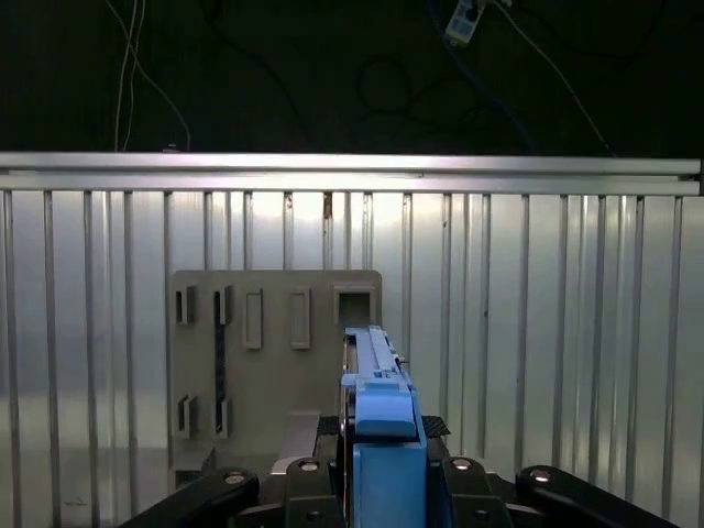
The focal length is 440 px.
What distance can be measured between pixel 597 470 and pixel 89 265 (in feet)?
1.84

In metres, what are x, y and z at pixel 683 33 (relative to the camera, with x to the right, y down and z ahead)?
(0.969, -0.682, 1.254)

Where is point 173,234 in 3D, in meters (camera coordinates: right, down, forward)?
(-0.176, -0.034, 0.436)

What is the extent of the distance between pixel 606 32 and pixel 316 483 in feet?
5.11

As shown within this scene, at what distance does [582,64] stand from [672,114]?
30.6 centimetres

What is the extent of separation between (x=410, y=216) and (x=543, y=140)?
101.0cm

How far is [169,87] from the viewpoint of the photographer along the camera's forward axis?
1.25 m

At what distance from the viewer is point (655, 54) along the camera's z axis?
1256mm

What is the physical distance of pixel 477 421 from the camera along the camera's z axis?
1.465 feet

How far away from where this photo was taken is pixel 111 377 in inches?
17.38

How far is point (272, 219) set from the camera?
0.44 metres

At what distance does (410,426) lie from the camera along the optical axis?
0.12 metres

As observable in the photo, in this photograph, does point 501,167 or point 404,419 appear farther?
point 501,167

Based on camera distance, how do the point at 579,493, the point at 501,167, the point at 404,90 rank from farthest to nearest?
1. the point at 404,90
2. the point at 501,167
3. the point at 579,493

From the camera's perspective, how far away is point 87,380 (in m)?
0.44

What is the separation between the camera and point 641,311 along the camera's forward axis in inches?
17.51

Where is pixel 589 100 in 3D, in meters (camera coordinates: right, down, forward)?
(0.697, -0.489, 1.257)

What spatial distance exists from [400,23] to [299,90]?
34.6cm

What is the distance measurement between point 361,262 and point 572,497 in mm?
347

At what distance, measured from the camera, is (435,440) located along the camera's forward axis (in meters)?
0.14

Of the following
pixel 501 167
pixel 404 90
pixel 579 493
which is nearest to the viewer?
pixel 579 493

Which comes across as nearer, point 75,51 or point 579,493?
point 579,493
